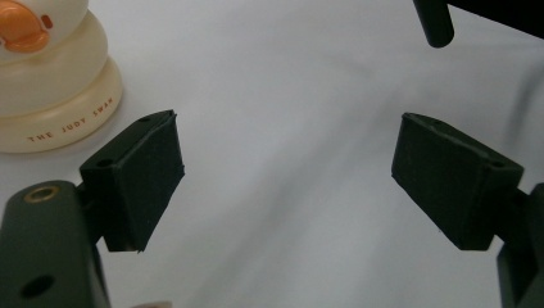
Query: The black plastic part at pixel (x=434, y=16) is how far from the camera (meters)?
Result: 0.178 metres
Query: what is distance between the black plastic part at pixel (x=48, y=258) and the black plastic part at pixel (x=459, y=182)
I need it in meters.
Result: 0.107 metres
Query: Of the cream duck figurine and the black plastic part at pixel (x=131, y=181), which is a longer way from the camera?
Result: The cream duck figurine
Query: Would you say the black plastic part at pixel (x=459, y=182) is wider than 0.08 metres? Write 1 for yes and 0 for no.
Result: 0
